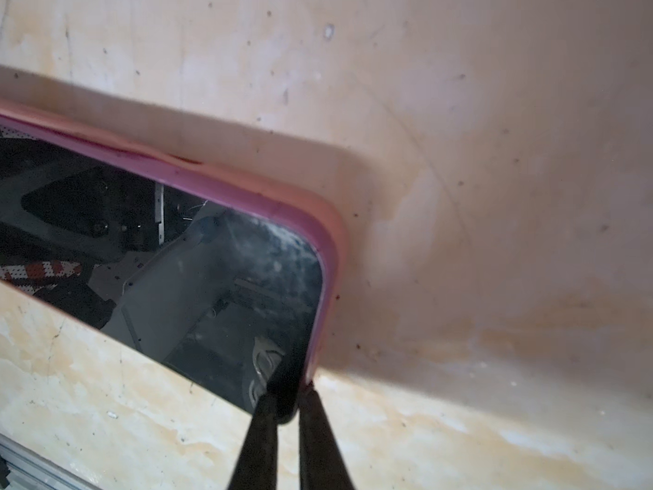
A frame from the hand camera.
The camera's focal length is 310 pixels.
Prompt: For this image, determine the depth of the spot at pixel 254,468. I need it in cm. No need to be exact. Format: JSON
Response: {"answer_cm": 6}

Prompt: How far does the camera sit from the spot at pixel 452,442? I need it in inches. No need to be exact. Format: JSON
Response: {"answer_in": 4}

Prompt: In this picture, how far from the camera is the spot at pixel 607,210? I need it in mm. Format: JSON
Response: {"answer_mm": 68}

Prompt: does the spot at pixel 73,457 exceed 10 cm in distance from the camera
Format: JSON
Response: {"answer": true}

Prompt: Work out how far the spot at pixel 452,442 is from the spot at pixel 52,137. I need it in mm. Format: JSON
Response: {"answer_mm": 146}

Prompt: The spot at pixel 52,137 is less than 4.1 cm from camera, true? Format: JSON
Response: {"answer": false}

